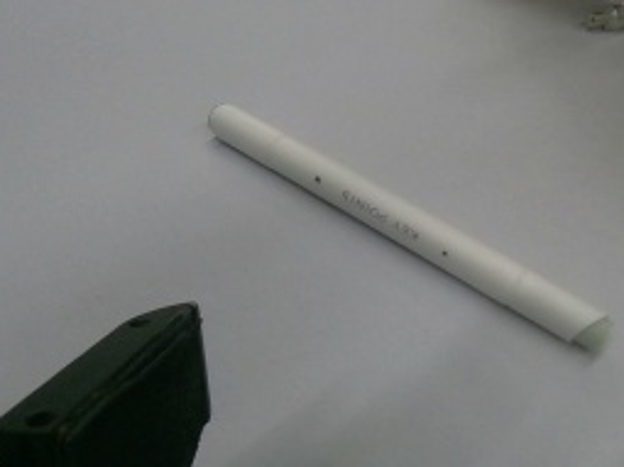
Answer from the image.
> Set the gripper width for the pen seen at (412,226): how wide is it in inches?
Around 0.5 inches.
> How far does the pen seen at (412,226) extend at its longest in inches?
Around 5.7 inches.
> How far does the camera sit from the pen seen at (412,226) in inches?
Around 6.3 inches.
